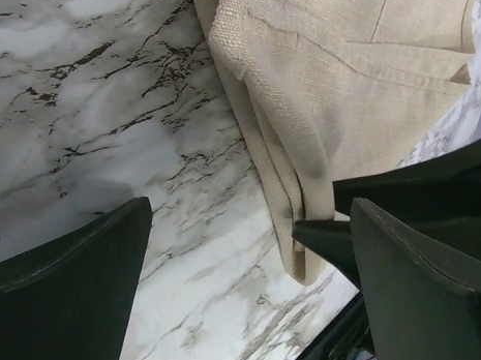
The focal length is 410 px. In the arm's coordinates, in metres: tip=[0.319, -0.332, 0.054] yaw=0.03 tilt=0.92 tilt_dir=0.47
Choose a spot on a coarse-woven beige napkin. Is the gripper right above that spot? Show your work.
Coarse-woven beige napkin: pixel (333, 6)
Going straight down, the gripper lands at: (184, 173)
Gap right in the picture ≈ 0.092 m
Gap up in the picture ≈ 0.055 m
Picture right, in the arm's axes = (cos(yaw), sin(yaw)) = (cos(0.03), sin(0.03)) = (1.000, 0.030)
Picture up, in the arm's axes = (-sin(yaw), cos(yaw)) = (-0.030, 1.000)
Move = gap right * picture right + gap up * picture up = 0.092 * (1.000, 0.030) + 0.055 * (-0.030, 1.000) = (0.090, 0.058) m
New position = tip + move = (0.319, -0.332) + (0.090, 0.058) = (0.409, -0.274) m
Length of the move = sqrt(0.090^2 + 0.058^2) = 0.107 m
Lined up (within 0.02 m)? 0.107 >= 0.02, so no
